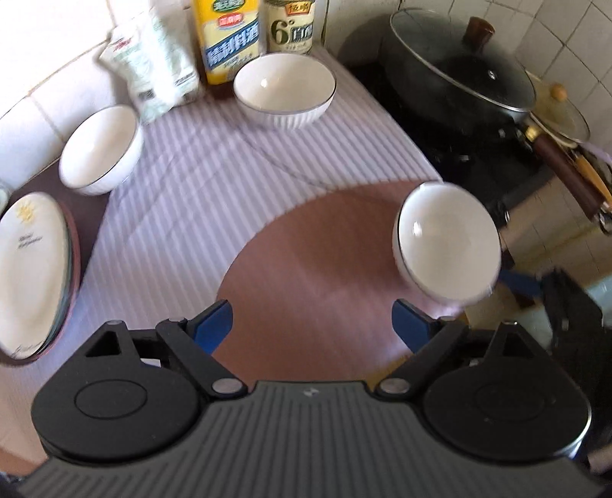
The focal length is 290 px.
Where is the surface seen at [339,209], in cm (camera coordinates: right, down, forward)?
(3.3, -3.2, 30.4)

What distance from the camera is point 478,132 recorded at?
12.24 inches

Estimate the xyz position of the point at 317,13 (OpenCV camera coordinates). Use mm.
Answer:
(15, -355, 349)

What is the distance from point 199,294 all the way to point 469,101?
0.370 m

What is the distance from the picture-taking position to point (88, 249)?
0.883 ft

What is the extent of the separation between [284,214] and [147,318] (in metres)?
0.180

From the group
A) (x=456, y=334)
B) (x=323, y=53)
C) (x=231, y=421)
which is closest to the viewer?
(x=231, y=421)

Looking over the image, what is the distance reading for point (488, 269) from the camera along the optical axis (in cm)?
22.9

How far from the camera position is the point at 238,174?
0.315 m

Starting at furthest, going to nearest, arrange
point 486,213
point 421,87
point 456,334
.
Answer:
1. point 421,87
2. point 486,213
3. point 456,334

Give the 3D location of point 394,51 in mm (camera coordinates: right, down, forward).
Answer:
(117, -253, 316)

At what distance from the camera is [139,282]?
261 millimetres

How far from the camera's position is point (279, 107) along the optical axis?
13.65 inches

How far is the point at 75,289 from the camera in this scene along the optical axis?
0.236m

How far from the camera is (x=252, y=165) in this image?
1.052 ft

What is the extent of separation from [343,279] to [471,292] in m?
0.124

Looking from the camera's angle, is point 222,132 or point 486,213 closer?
point 486,213

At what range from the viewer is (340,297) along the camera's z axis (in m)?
0.268

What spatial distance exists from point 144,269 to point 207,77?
0.841 ft

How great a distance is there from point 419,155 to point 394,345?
0.234 metres

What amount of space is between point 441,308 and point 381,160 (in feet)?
0.606

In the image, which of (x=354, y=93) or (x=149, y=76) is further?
(x=354, y=93)

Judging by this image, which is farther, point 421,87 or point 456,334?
point 421,87
